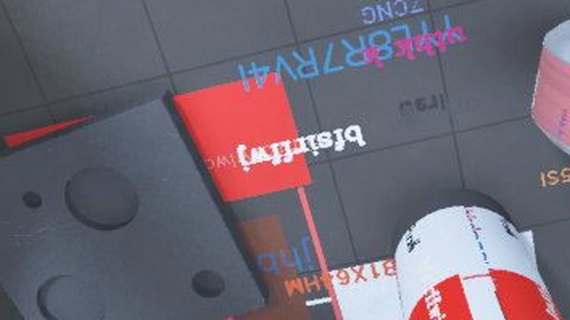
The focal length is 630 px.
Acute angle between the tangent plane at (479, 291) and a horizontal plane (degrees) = 90
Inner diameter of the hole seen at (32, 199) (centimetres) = 0.8
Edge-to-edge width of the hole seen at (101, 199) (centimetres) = 3.1
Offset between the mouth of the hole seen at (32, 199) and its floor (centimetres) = 0.4
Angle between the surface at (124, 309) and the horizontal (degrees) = 0
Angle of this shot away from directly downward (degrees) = 27
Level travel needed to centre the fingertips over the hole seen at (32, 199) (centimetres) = 12.7
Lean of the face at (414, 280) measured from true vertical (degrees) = 0
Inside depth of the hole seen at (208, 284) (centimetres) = 0.6
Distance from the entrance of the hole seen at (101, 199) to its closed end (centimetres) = 0.5
